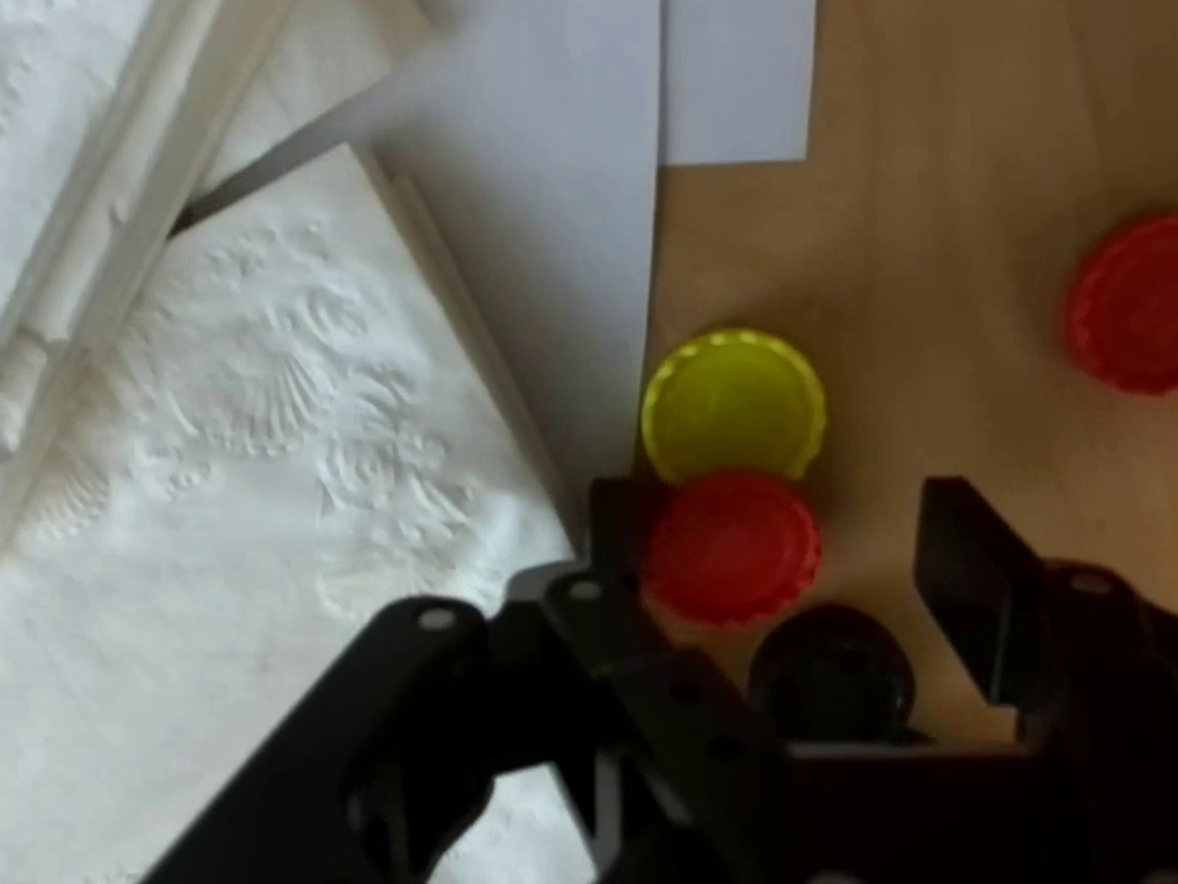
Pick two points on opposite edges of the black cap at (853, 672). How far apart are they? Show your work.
Physical size ~ 3.0 cm
Opposite edges: (748, 672), (912, 672)
Size in pixels = 912 - 748 = 164 px
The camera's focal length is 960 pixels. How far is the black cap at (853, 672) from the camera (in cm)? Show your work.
Depth = focal length * physical size / size in pixels = 960 * 3.0 / 164 = 17.6 cm
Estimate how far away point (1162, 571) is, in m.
0.182
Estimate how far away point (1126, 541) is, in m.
0.179
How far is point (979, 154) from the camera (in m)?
0.157
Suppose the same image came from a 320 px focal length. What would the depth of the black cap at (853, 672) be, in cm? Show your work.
Depth = focal length * physical size / size in pixels = 320 * 3.0 / 164 = 5.9 cm
